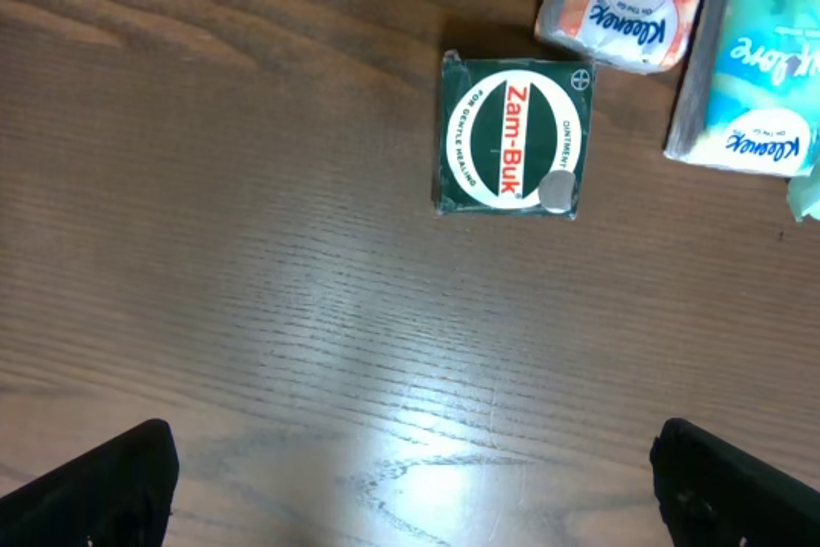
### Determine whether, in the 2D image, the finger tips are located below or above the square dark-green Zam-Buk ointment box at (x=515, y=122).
Below.

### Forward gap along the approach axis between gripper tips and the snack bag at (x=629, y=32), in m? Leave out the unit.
0.137

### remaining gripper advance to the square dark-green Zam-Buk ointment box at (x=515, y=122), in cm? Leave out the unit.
13.7

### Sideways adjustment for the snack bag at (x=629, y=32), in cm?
8.4 right

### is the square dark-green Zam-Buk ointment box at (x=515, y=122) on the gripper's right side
Yes.

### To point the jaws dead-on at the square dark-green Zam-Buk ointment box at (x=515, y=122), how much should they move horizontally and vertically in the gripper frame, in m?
0.044 right and 0.040 up

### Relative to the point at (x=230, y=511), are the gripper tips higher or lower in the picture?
Higher.

